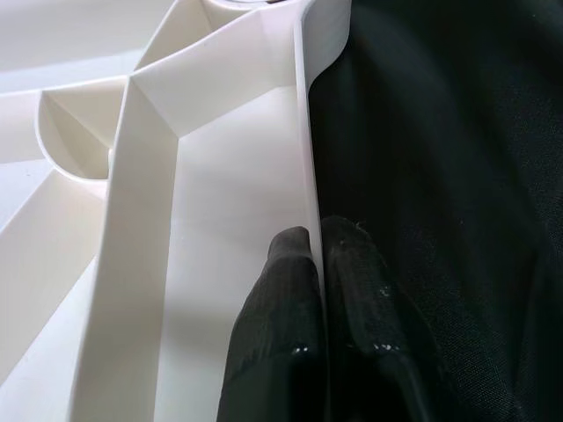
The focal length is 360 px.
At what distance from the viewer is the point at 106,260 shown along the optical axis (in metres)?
0.10

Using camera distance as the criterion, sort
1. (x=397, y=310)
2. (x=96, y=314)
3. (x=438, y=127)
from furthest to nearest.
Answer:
(x=438, y=127)
(x=96, y=314)
(x=397, y=310)

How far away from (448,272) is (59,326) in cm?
13.2

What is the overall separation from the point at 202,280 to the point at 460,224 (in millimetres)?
82

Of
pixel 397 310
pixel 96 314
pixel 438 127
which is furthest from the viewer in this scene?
pixel 438 127

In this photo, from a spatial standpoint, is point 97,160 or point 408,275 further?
point 97,160

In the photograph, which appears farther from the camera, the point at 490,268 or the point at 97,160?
the point at 97,160

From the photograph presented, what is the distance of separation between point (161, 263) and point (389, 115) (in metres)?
0.09

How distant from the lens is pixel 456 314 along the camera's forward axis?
0.09 meters

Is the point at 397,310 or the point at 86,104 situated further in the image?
the point at 86,104

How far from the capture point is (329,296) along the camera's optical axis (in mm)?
67

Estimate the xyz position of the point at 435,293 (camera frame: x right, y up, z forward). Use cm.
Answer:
(4.0, -2.2, 9.5)

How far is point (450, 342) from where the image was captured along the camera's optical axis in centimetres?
8.9

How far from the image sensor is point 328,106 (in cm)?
12.9

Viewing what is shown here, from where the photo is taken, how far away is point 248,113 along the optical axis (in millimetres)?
146

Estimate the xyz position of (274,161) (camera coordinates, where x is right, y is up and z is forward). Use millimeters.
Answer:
(-4, 18, 137)

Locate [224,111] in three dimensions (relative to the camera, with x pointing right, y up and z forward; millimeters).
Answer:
(-24, 40, 148)

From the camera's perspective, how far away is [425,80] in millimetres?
125

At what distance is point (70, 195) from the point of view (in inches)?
5.60

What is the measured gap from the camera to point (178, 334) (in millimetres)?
112

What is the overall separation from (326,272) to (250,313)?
0.058 ft

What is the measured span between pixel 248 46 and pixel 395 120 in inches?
2.31

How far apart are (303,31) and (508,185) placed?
78mm
